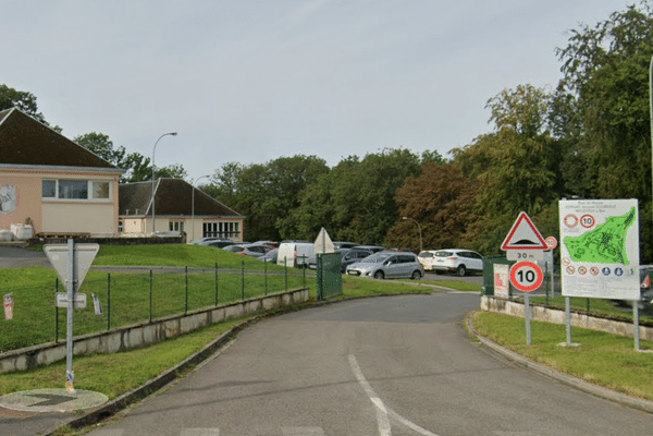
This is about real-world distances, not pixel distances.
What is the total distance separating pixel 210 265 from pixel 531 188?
1235 inches

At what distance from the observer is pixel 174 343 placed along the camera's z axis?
54.4 ft

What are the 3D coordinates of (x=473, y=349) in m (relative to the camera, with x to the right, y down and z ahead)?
(3.31, 2.94, 16.66)

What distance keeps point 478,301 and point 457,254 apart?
21.9 m

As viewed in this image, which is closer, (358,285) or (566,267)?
(566,267)

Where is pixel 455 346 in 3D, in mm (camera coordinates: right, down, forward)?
(2993, 2968, 17219)

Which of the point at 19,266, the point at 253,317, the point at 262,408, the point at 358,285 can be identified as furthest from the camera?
the point at 358,285

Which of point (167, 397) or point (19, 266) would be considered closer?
point (167, 397)

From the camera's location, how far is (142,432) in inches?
329

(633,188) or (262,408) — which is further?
(633,188)

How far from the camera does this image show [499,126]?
59.8 meters

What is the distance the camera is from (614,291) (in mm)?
15688

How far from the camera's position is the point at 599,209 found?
1589 cm

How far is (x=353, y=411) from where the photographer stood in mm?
9461

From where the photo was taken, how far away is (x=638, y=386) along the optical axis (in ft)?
35.9

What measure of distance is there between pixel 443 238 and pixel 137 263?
4829 cm

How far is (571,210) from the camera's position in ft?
52.8

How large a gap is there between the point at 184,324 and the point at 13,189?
26496 mm

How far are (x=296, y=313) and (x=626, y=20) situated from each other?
28.7 m

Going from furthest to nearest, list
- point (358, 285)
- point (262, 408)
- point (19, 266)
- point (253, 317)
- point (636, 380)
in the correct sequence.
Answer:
point (358, 285)
point (19, 266)
point (253, 317)
point (636, 380)
point (262, 408)

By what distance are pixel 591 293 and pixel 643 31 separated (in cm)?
3096

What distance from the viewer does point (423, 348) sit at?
16719mm

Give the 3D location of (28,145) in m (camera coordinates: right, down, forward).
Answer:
(-17.23, -4.19, 42.94)
